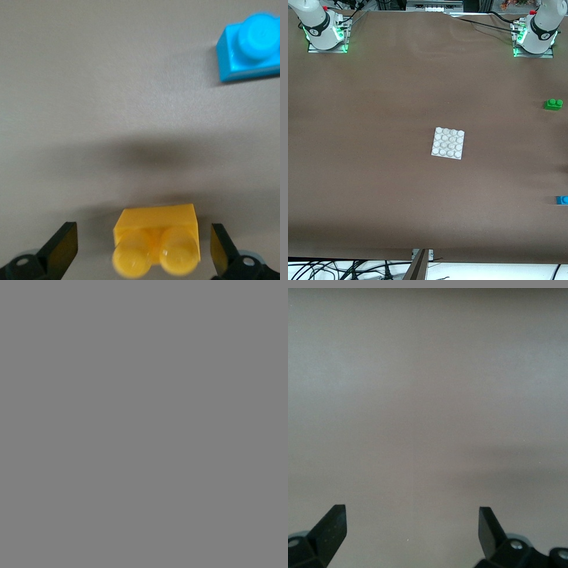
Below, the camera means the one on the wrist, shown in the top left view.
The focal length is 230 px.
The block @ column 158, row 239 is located 0.012 m from the end effector's fingertips.
